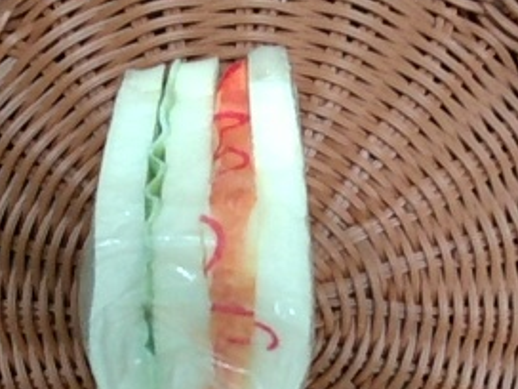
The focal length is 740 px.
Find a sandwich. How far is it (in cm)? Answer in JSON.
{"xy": [202, 283], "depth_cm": 16.3}
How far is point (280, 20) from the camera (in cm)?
21.9
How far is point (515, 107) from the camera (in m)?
0.224
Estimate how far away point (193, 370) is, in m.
0.154
